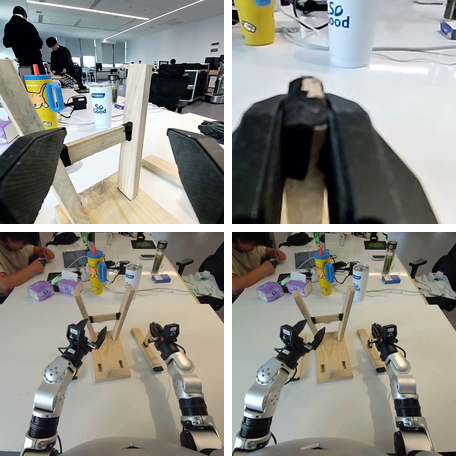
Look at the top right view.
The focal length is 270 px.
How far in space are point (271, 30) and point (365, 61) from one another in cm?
19.6

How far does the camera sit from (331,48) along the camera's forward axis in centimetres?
42.1

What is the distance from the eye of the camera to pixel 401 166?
68mm

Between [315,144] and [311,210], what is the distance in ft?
0.09

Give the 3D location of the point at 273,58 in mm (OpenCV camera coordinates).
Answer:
(-115, -89, 437)

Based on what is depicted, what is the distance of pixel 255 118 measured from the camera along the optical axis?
74 millimetres

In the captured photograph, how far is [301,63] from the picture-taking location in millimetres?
424

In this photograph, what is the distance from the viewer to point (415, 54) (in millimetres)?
478

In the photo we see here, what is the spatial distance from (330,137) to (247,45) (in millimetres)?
466

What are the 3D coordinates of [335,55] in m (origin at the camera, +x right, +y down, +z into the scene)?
(-0.013, -0.087, 0.421)

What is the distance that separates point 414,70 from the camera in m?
0.43

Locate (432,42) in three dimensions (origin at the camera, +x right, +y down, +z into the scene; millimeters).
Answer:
(158, -127, 527)

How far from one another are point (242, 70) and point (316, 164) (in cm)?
34.9

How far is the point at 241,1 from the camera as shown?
0.45 metres

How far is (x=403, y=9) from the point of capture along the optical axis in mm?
762

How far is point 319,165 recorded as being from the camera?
79 millimetres

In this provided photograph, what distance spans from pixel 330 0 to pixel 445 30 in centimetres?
28.1
